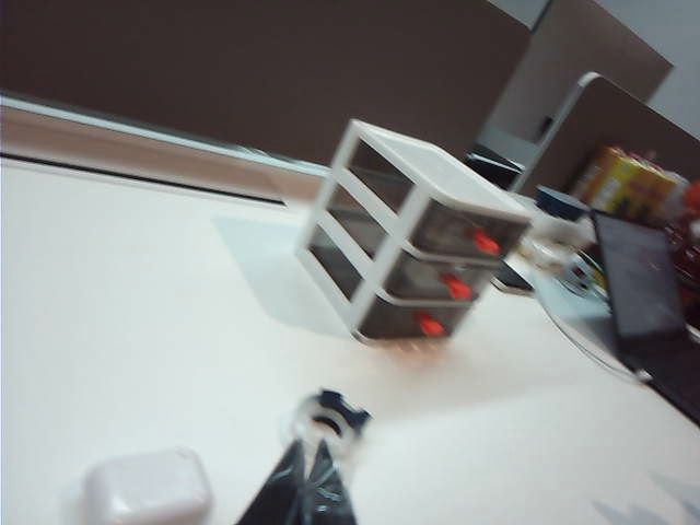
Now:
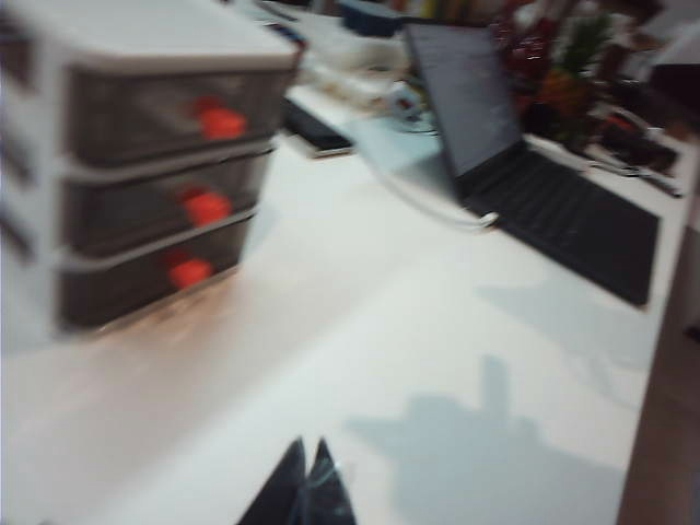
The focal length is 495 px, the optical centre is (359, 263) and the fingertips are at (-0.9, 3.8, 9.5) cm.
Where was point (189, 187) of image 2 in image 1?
[452, 276]
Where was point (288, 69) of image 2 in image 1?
[525, 226]
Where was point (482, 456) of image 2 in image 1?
out of view
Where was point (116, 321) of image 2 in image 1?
[383, 340]
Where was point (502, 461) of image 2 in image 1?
out of view
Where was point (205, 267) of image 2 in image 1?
[439, 328]
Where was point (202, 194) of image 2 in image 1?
[458, 282]
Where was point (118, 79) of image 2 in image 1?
[449, 210]
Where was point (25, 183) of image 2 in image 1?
[367, 257]
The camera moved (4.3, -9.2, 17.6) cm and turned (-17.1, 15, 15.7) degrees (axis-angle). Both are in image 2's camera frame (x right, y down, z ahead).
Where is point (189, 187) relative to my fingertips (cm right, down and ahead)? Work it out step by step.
In image 1: (452, 276)
Lens distortion: small
Corrected for the turn = (452, 276) rotated by (17.1, -15, -15.7) degrees = (302, 118)
Disparity in x = 302 − 189 = 113 px
Pixels from centre = 302 − 359 = -57 px
Depth = (focal length × move right − pixels from centre × move ahead) / disparity = (495 × 4.3 − (-57) × 17.6) / 113 = (2128.5 − (-1003.2)) / 113 = 3131.7 / 113 = 27.7 cm
Right of the camera = (x − centre x) × depth / focal length = (189 − 359) × 27.7 / 495 = -9.5 cm
Down from the camera = (y − centre y) × depth / focal length = (187 − 263) × 27.7 / 495 = -4.3 cm
Offset = (right, down, depth) − fingertips = (-9.5, -4.3, 27.7) − (-0.9, 3.8, 9.5) = (-8.6, -8.1, 18.2) cm
Is that point where the fingertips would close? no
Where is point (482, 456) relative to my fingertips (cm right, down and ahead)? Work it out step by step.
In image 1: out of view, so can't triangulate
Estimated depth ≈ 30.5 cm
Right of the camera = (x − centre x) × depth / focal length = (482 − 359) × 30.5 / 495 = 7.6 cm
Down from the camera = (y − centre y) × depth / focal length = (456 − 263) × 30.5 / 495 = 11.9 cm
Offset = (right, down, depth) − fingertips = (7.6, 11.9, 30.5) − (-0.9, 3.8, 9.5) = (8.5, 8.1, 21.0) cm
Is that point where the fingertips would close? no
